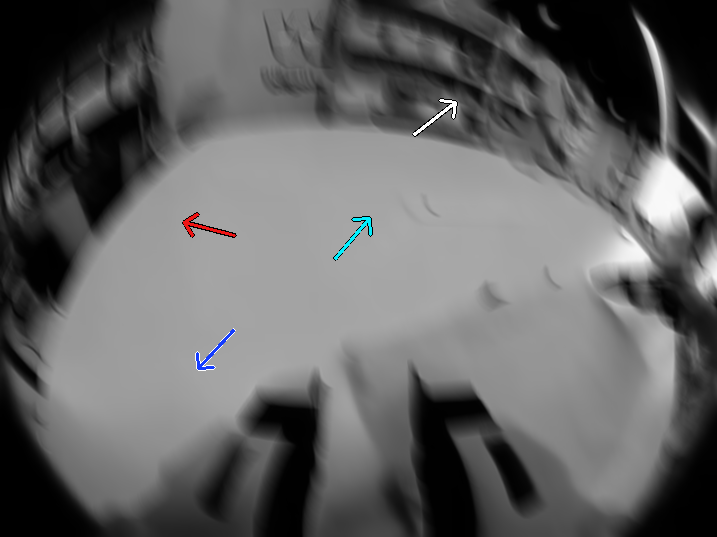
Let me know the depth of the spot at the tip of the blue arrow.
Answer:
The depth is 11.3 cm.
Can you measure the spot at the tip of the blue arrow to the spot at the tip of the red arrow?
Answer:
About 18.5 cm.
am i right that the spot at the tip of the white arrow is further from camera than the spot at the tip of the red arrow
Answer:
Yes.
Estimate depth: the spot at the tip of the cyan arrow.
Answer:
Roughly 25.5 cm from the viewpoint.
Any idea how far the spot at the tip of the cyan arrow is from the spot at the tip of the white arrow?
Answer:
Best guess: 227.9 cm.
